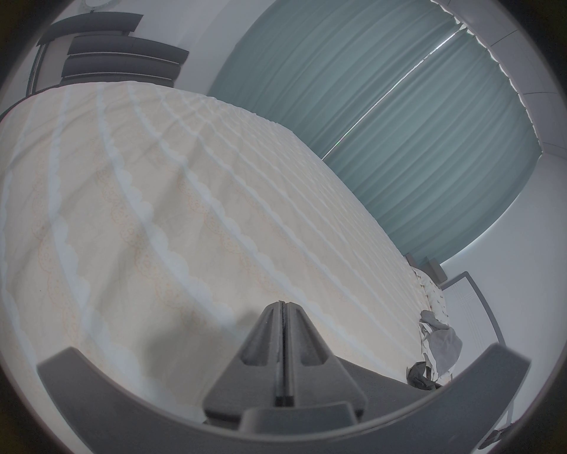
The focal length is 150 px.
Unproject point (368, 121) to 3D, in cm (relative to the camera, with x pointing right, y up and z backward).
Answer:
(73.2, 90.7, -105.0)

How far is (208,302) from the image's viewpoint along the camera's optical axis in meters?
0.110

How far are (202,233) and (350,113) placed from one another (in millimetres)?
1517

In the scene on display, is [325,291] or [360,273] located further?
[360,273]

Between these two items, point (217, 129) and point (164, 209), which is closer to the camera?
point (164, 209)

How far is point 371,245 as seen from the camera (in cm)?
52.5

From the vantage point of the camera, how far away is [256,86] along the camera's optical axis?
49.21 inches

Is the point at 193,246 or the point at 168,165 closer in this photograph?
the point at 193,246

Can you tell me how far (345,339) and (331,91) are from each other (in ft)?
5.393

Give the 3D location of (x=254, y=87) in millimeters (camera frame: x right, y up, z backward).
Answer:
(-305, 1476, -1263)

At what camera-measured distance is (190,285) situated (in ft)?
0.358

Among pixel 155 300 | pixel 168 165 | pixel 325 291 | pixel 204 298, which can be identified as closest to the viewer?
pixel 155 300

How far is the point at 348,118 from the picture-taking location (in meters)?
1.100

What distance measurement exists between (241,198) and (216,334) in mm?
171

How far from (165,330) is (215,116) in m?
0.485

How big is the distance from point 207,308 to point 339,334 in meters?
0.172

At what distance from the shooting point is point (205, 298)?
110 millimetres

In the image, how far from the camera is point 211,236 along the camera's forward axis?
14.9cm

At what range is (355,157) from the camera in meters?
1.226

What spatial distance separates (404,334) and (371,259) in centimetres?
24.9

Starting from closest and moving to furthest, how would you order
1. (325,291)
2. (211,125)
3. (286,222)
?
(325,291)
(286,222)
(211,125)

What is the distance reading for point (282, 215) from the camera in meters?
0.257

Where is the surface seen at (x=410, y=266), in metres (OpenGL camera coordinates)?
(1.058, -0.328, -1.024)
